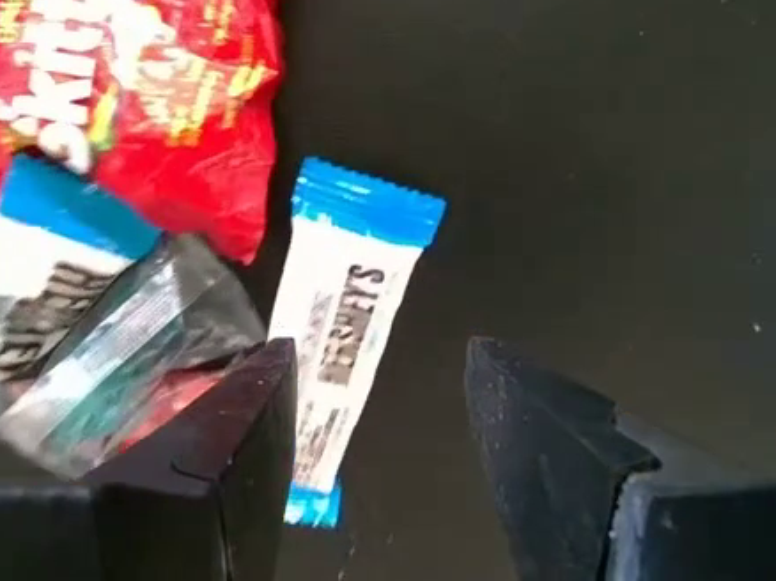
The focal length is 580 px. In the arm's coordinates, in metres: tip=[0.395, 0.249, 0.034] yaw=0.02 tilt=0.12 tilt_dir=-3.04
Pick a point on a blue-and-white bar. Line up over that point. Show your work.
Blue-and-white bar: pixel (342, 325)
Where the gripper would land: (395, 298)
Gap right in the picture ~ -0.012 m
Gap up in the picture ~ -0.007 m
Picture right, in the arm's axes = (cos(yaw), sin(yaw)) = (cos(0.02), sin(0.02)) = (1.000, 0.020)
Picture up, in the arm's axes = (-sin(yaw), cos(yaw)) = (-0.020, 1.000)
Move = gap right * picture right + gap up * picture up = -0.012 * (1.000, 0.020) + (-0.007) * (-0.020, 1.000) = (-0.012, -0.007) m
Target = tip + move = (0.395, 0.249) + (-0.012, -0.007) = (0.383, 0.242) m
Length of the move = sqrt((-0.012)**2 + (-0.007)**2) = 0.014 m
Lined up already (within 0.02 m)? 0.014 < 0.02, so yes
